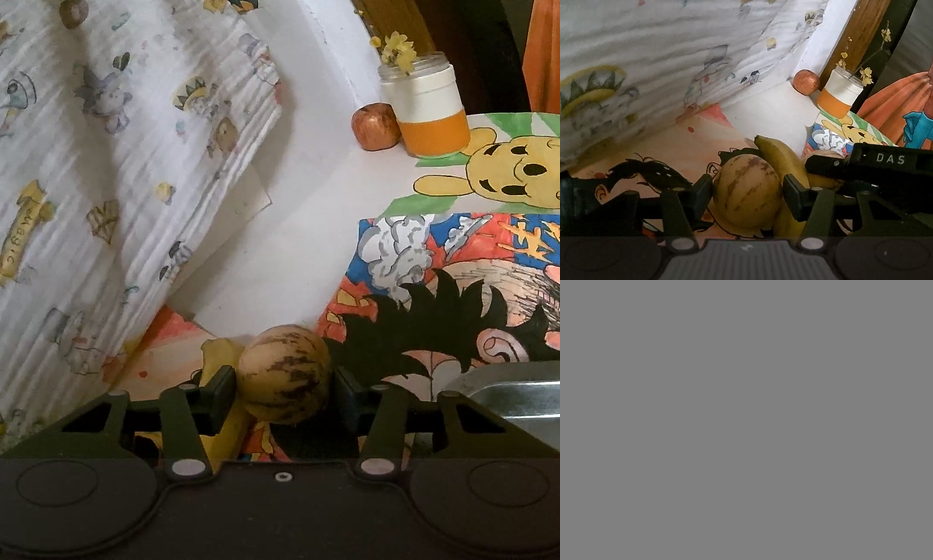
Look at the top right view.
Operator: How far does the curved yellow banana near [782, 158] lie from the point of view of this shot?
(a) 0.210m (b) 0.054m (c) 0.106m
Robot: (a) 0.210m
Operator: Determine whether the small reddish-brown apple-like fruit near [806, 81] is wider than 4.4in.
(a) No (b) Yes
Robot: (a) No
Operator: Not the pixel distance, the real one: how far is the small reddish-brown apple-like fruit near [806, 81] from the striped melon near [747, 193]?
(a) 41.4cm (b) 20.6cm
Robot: (a) 41.4cm
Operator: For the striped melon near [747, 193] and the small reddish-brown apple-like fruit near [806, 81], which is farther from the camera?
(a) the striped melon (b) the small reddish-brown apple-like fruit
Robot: (b) the small reddish-brown apple-like fruit
